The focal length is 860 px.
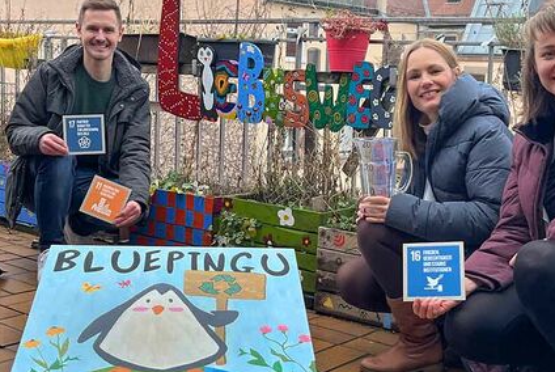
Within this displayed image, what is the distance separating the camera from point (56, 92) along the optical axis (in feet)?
12.5

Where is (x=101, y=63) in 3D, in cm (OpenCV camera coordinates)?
(-77, -54, 385)

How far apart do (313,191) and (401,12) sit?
12265mm

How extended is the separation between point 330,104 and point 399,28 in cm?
184

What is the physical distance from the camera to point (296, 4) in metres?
6.88

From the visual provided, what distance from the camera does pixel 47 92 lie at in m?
3.83

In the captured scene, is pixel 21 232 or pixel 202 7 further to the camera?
pixel 202 7

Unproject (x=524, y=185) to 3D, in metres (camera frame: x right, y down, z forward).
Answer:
(0.71, 0.00, 2.46)

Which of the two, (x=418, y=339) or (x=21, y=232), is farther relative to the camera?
(x=21, y=232)

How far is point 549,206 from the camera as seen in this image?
2.40m

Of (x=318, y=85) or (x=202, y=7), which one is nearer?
(x=318, y=85)

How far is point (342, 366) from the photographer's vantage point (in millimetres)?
3012

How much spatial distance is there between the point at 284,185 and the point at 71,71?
110 cm

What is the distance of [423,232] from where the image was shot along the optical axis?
8.84ft

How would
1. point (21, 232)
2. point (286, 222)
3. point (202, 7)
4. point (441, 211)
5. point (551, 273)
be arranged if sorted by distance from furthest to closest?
point (202, 7)
point (21, 232)
point (286, 222)
point (441, 211)
point (551, 273)

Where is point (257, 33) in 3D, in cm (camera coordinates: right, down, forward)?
(-13, -99, 567)

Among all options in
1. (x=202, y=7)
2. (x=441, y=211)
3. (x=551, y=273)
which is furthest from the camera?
(x=202, y=7)

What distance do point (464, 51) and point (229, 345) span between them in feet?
10.7

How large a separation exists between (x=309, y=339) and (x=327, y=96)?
156cm

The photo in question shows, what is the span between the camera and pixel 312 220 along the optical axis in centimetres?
369

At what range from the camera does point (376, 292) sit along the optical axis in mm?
3007

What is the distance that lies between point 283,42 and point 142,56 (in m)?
0.87

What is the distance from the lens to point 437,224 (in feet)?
8.79
